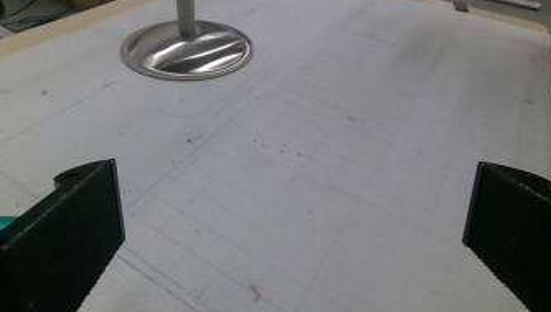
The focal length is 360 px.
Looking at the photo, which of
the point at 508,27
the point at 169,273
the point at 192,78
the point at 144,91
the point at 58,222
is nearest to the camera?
the point at 58,222

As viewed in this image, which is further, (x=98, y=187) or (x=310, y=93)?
(x=310, y=93)

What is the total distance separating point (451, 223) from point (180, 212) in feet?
0.602

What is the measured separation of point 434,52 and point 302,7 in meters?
0.199

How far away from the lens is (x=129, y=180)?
0.818ft

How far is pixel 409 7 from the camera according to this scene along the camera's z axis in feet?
1.878

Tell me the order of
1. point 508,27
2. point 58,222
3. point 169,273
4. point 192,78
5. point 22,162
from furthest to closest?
1. point 508,27
2. point 192,78
3. point 22,162
4. point 169,273
5. point 58,222

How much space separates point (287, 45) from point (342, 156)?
198 millimetres

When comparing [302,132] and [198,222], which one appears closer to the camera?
[198,222]

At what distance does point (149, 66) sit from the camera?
1.177ft

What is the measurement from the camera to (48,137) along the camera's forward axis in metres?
0.275

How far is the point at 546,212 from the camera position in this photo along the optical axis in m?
0.071

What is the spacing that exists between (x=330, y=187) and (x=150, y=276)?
136mm

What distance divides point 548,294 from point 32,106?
359 mm

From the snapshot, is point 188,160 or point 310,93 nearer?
point 188,160

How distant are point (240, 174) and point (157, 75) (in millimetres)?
157

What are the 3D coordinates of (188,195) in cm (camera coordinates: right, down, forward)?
(-6.0, 2.7, 24.5)

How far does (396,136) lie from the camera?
319 millimetres

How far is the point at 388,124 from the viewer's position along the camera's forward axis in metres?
0.330

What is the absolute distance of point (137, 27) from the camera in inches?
17.21

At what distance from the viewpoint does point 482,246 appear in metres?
0.088

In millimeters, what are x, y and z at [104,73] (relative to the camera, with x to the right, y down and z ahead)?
(-172, -83, 351)

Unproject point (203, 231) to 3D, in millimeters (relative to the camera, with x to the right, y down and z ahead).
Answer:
(-46, 48, 225)
